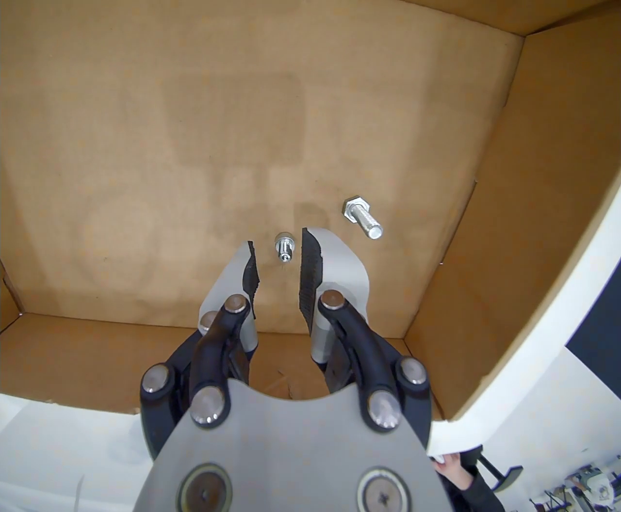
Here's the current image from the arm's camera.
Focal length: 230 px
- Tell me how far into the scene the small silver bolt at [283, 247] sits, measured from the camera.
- approximately 0.135m
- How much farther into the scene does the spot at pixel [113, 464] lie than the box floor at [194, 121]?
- approximately 0.178m
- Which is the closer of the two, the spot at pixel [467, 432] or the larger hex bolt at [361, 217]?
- the larger hex bolt at [361, 217]
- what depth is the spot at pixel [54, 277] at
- approximately 0.153m
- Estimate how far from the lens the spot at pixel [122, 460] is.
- approximately 0.279m
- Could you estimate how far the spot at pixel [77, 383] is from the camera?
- approximately 0.128m
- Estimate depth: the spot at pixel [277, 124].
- approximately 0.116m
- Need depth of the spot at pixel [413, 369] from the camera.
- approximately 0.068m
